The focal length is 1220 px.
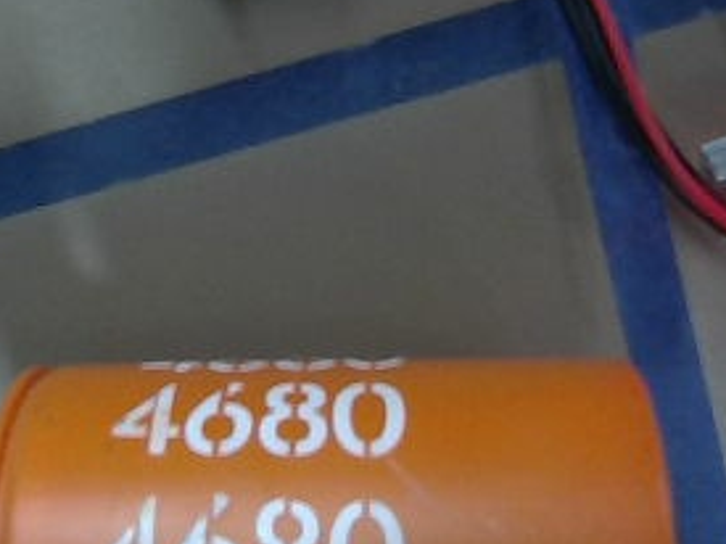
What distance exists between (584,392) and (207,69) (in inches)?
2.68

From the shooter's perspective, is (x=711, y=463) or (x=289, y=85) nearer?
(x=289, y=85)

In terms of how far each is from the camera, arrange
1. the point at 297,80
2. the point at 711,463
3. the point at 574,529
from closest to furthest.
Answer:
the point at 574,529, the point at 297,80, the point at 711,463

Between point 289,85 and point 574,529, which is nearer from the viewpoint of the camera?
point 574,529

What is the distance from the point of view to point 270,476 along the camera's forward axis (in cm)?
14.9

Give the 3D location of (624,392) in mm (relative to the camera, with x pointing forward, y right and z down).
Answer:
(158, 32, 15)

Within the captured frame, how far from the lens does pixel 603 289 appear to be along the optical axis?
0.187m

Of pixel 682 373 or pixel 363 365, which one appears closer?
pixel 363 365

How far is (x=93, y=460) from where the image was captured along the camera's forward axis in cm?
15.0

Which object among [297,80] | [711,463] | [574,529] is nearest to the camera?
[574,529]

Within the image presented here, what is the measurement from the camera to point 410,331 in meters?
0.186

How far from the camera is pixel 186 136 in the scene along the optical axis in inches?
6.94

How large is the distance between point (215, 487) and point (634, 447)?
0.165 feet

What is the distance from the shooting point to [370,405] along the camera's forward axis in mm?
155

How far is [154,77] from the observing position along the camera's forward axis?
0.174 metres

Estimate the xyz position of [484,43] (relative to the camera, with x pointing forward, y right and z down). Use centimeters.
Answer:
(17.6, 1.7, -3.3)

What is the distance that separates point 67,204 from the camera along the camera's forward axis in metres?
0.178

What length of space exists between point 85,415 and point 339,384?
0.106 ft

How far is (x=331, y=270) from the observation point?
183 mm

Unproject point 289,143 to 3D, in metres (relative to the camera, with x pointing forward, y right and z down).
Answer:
(0.178, -0.011, -0.019)

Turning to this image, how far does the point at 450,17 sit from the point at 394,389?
0.054 metres

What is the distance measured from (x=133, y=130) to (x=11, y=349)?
0.038m

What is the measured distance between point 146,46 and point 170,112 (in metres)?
0.010
